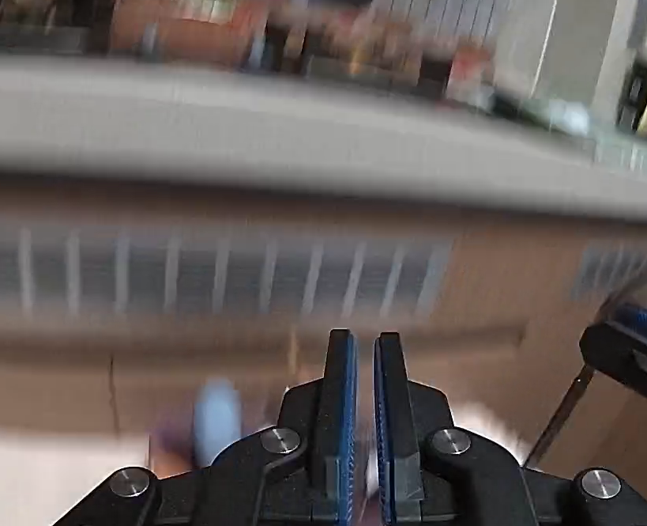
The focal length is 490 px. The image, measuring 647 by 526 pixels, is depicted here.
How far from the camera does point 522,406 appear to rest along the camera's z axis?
2.016ft

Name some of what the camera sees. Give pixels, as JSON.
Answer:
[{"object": "stove", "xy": [11, 37]}]

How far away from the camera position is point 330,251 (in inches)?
15.21

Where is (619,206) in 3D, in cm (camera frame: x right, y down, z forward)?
(32.2, -5.5, 45.9)

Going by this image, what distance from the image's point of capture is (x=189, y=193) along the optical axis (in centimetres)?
32.4

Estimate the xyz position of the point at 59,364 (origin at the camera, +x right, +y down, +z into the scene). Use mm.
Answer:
(-219, 88, 356)

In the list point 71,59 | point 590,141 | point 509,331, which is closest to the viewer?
point 71,59

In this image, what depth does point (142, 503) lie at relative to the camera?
0.07m

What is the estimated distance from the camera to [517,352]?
547 millimetres

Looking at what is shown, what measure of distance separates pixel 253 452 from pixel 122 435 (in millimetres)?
390

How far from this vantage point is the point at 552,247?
18.94 inches

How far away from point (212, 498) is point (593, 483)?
0.06m

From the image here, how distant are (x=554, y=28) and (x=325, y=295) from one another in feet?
3.11

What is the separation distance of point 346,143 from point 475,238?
18.0cm

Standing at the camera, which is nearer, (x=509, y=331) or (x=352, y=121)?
(x=352, y=121)

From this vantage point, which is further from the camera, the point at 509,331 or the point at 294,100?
the point at 509,331

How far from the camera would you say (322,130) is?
0.31 meters

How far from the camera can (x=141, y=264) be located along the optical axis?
1.103 ft
